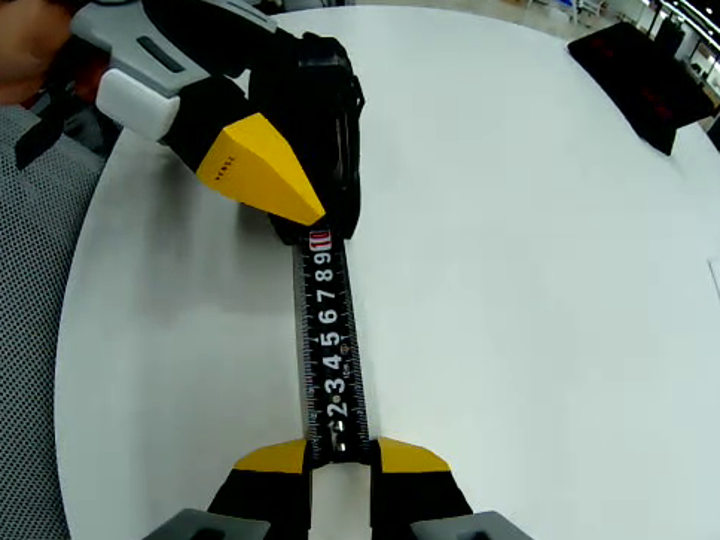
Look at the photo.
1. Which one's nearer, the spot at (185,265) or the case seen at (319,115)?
The case seen at (319,115).
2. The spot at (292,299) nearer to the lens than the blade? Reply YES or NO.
NO.
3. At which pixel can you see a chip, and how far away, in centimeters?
Not in the image.
